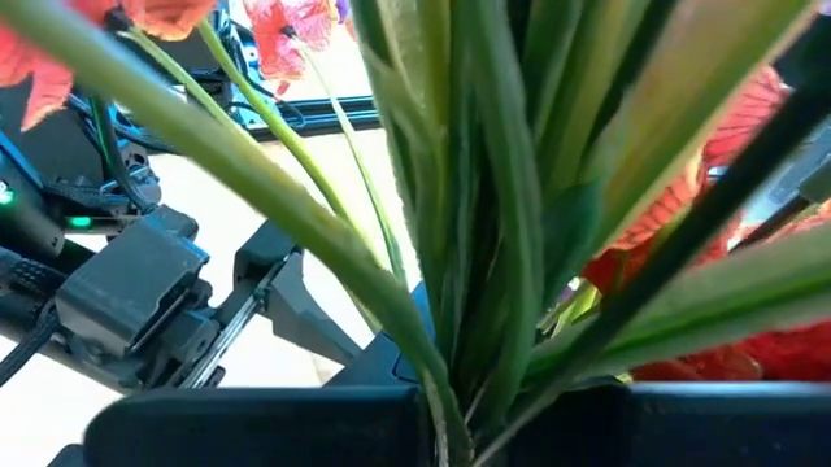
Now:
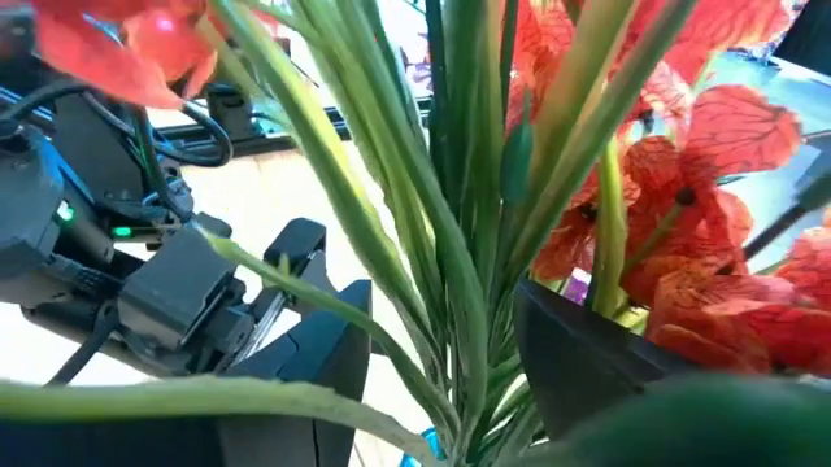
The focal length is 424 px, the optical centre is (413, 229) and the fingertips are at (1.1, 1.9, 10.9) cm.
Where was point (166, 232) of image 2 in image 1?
[129, 224]
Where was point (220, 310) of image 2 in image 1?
[180, 314]
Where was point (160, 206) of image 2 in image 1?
[120, 195]
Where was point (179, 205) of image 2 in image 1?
[141, 195]
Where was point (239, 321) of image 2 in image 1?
[200, 327]
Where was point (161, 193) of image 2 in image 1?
[121, 181]
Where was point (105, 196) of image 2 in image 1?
[58, 181]
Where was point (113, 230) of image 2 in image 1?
[68, 219]
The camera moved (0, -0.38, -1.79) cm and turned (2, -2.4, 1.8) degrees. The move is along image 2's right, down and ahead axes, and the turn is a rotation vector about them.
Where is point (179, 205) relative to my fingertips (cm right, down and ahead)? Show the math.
In image 1: (141, 195)
Lens distortion: too large to triangulate
Depth ≈ 27.4 cm
Right of the camera = (x - centre x) × depth / focal length = (179 - 413) × 27.4 / 424 = -15.1 cm
Down from the camera = (y - centre y) × depth / focal length = (205 - 229) × 27.4 / 424 = -1.6 cm
Offset = (right, down, depth) - fingertips = (-15.1, -1.6, 27.4) - (1.1, 1.9, 10.9) = (-16.2, -3.5, 16.5) cm
Between the fingers? no
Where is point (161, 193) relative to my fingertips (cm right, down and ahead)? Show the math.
In image 1: (121, 181)
Lens distortion: too large to triangulate
Depth ≈ 26.3 cm
Right of the camera ≈ -15.8 cm
Down from the camera ≈ -2.2 cm
Offset = (right, down, depth) - fingertips = (-15.8, -2.2, 26.3) - (1.1, 1.9, 10.9) = (-16.9, -4.1, 15.4) cm
Between the fingers? no
